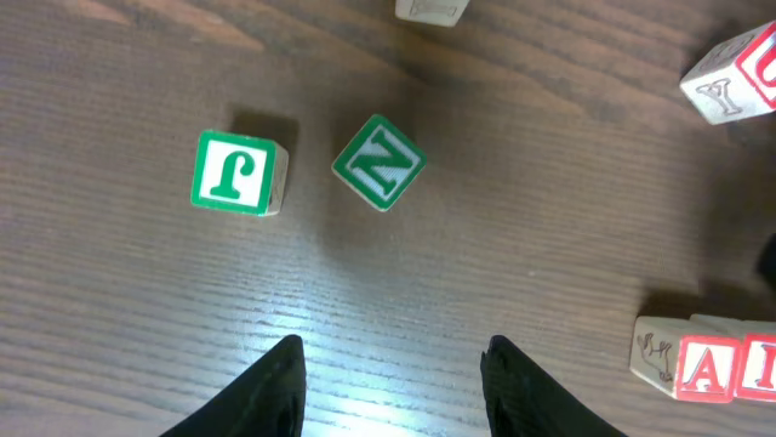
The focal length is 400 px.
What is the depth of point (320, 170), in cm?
18.7
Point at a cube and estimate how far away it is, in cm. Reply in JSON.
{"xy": [729, 85], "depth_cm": 18.0}
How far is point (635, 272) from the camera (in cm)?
20.4
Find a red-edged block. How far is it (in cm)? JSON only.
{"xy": [709, 353], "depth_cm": 17.7}
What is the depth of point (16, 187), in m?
0.175
